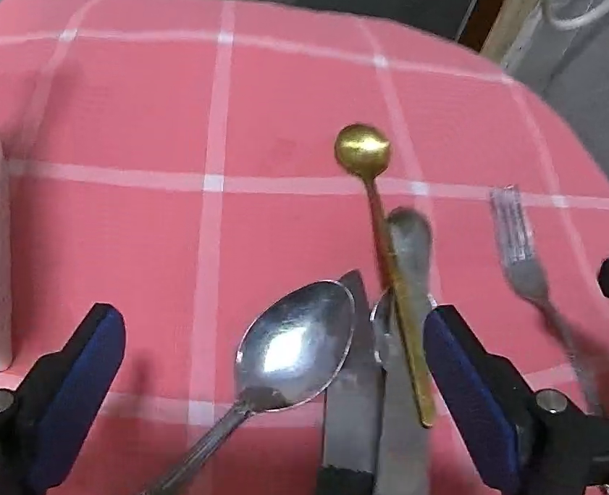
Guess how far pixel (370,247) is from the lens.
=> About 203mm.
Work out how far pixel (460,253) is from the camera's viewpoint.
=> About 209mm.
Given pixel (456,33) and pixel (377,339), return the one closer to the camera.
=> Pixel (377,339).
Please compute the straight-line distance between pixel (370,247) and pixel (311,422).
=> About 84mm.
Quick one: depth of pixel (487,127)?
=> About 259mm.
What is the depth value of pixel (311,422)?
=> About 156mm.
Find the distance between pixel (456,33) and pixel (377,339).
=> About 1192mm.
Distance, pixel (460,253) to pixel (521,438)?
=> About 148mm.
